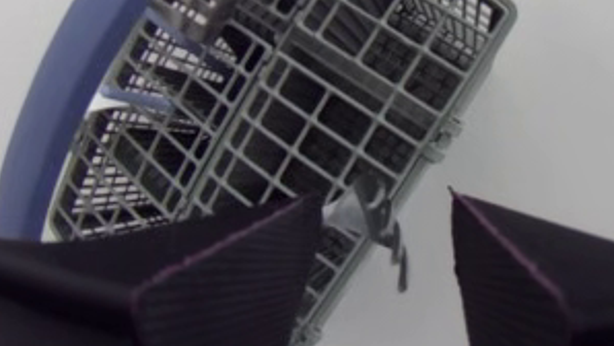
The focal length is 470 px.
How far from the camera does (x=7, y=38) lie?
16.76 inches

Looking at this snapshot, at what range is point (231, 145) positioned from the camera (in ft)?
0.63

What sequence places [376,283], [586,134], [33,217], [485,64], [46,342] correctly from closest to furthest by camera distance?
[46,342] < [33,217] < [485,64] < [586,134] < [376,283]

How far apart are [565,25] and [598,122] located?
6.6 centimetres

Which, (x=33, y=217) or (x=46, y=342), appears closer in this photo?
(x=46, y=342)

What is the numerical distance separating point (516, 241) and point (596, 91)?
9.31 inches

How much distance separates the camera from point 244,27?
0.18 m

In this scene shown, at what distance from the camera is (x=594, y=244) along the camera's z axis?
0.205 ft

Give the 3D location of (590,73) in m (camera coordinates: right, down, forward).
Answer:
(0.174, -0.057, 0.245)

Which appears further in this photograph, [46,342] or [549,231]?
[549,231]

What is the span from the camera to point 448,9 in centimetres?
17.0

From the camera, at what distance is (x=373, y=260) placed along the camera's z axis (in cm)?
29.9

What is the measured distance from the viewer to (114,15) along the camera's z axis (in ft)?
0.32

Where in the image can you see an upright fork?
[394,248]

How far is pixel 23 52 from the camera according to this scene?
413 millimetres

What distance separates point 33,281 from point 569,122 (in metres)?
0.28

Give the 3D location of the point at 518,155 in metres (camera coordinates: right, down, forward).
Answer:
(0.128, -0.008, 0.264)

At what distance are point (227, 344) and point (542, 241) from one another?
5.3 centimetres
